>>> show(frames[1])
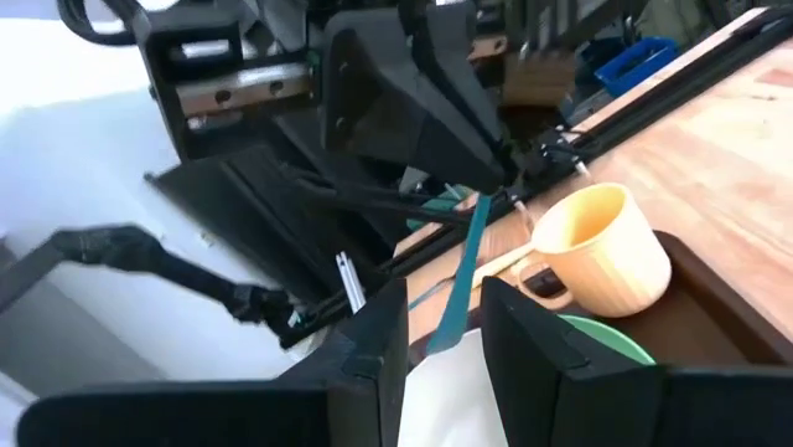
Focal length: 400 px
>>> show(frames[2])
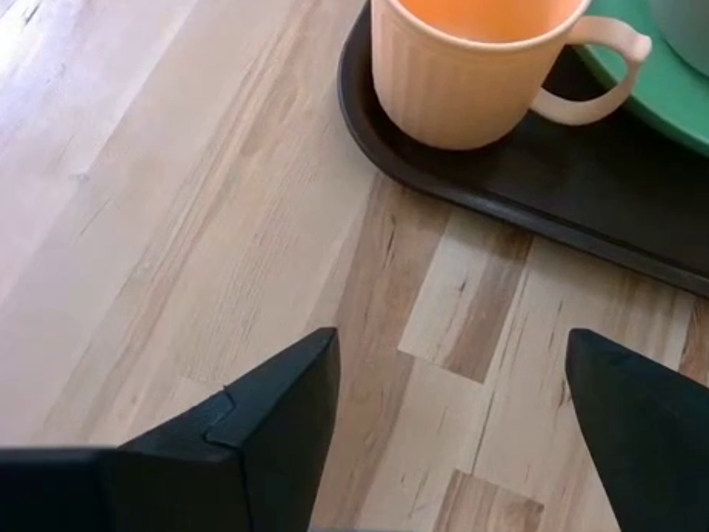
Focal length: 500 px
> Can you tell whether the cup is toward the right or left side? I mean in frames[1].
right
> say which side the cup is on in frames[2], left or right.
right
